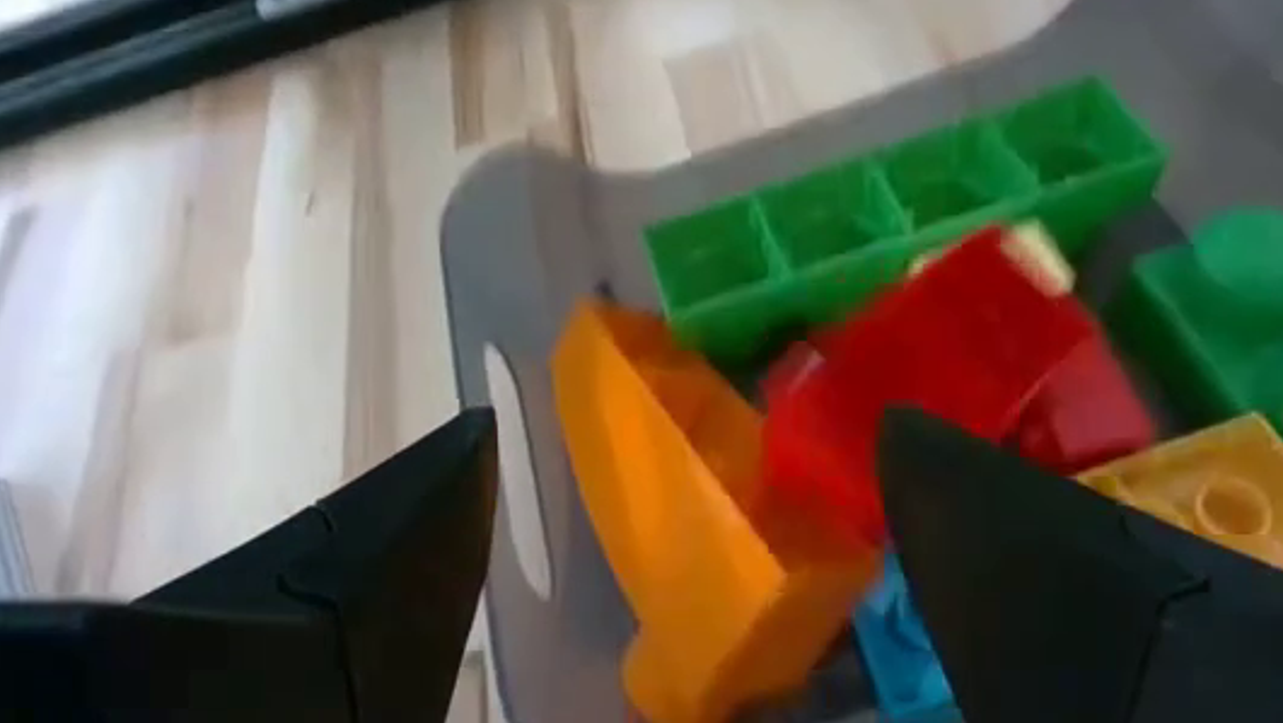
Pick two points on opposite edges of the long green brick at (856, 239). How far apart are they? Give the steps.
Actual size ~ 12.4 cm
Edge pixels: (664, 305), (1155, 138)
Apparent size = sqrt((1155 - 664)**2 + (305 - 138)**2) = 519 px
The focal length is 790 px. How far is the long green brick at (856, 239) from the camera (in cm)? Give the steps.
Distance = focal length * actual size / apparent size = 790 * 12.4 / 519 = 18.9 cm
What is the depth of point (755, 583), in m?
0.14
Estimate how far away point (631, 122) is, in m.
0.29
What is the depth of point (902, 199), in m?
0.20
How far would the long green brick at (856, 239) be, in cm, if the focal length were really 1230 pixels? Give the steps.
Distance = focal length * actual size / apparent size = 1230 * 12.4 / 519 = 29.4 cm
